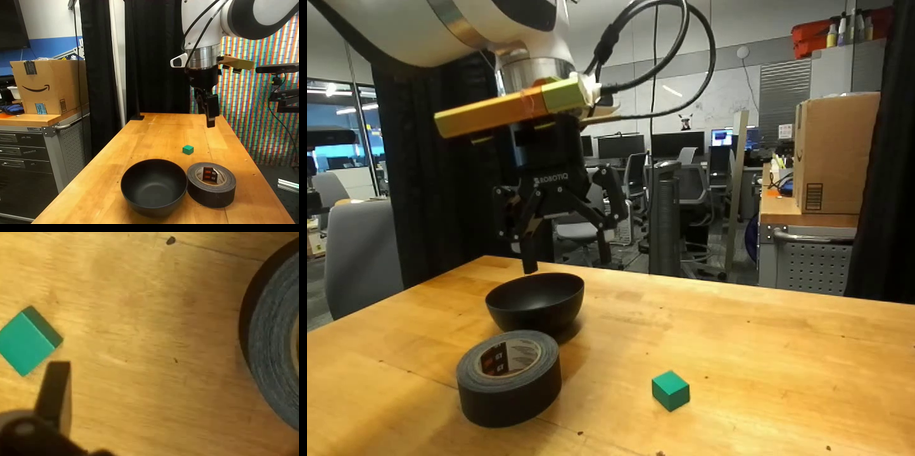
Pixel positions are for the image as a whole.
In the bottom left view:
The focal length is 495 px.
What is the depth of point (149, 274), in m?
0.331
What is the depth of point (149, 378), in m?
0.345
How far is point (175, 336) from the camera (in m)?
0.337
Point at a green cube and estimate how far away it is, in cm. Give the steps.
Pixel: (24, 341)
Edges: (6, 359), (47, 321)
Apparent size = sqrt((47 - 6)^2 + (359 - 321)^2) = 56 px
Physical size ≈ 3.8 cm
Depth = focal length * physical size / apparent size = 495 * 3.8 / 56 = 33.6 cm
